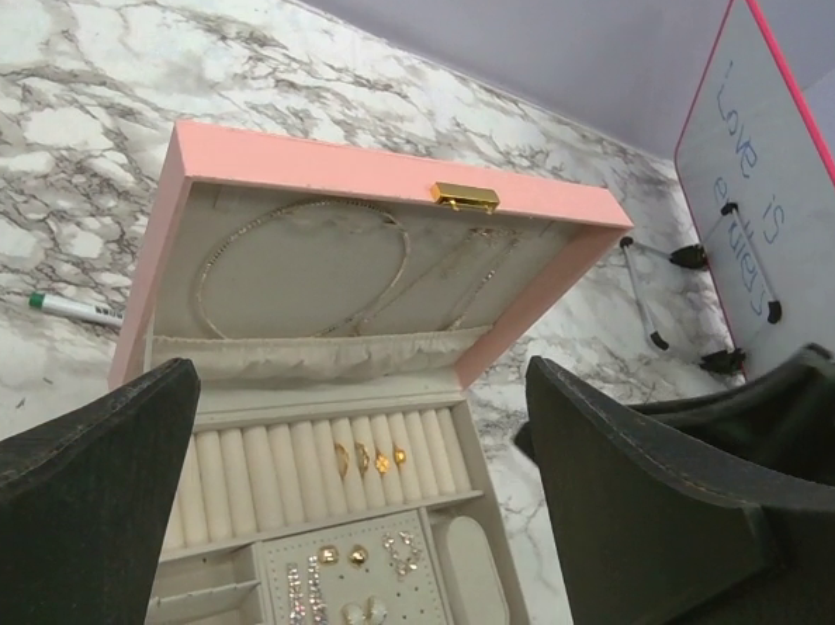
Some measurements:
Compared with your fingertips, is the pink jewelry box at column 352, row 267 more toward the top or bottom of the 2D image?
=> The pink jewelry box at column 352, row 267 is closer to the top edge than the fingertips.
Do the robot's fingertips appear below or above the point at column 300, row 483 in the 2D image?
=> In the 2D image, the robot's fingertips are above the point at column 300, row 483.
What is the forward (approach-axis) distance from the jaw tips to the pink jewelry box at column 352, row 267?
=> The forward offset of the pink jewelry box at column 352, row 267 from the gripper's fingertips along the approach axis is 11.8cm.
